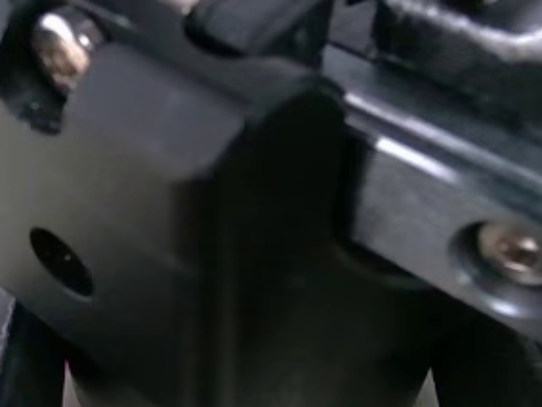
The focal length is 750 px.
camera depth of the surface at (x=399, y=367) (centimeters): 7.5
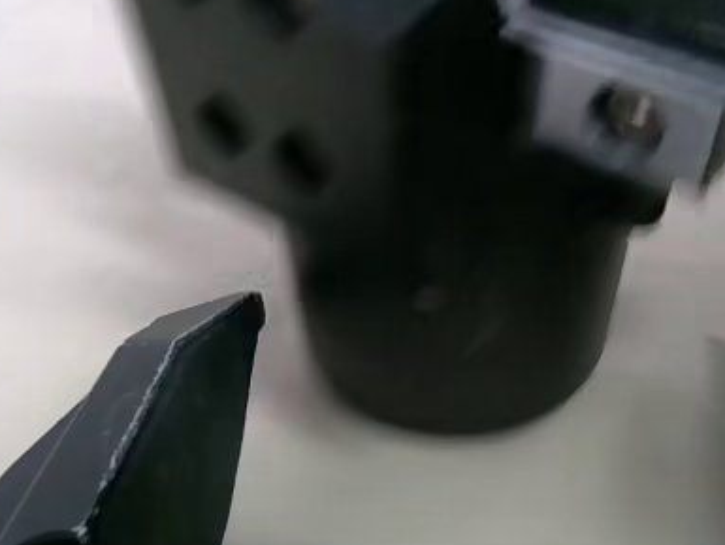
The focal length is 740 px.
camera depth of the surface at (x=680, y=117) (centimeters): 5.8
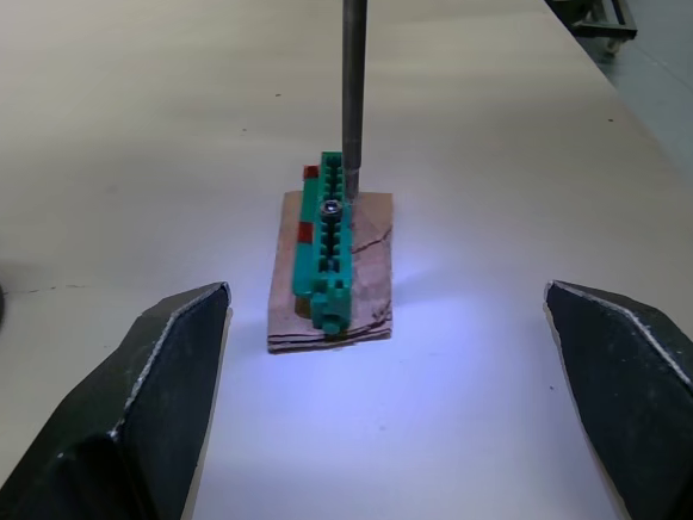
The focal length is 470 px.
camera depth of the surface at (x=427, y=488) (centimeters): 8.1
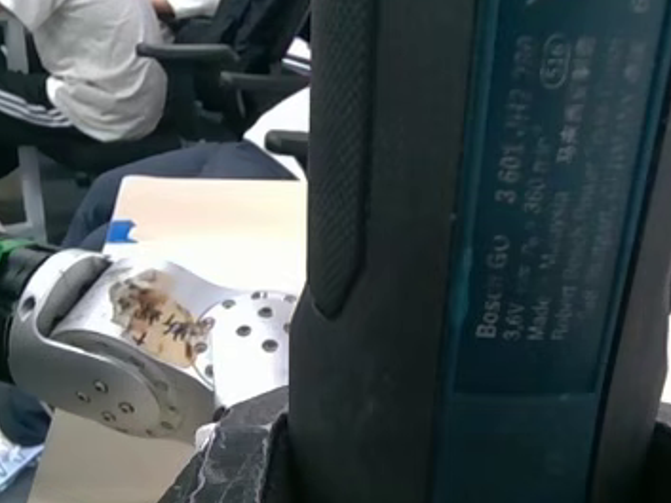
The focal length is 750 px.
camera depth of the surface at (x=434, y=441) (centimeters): 6.2
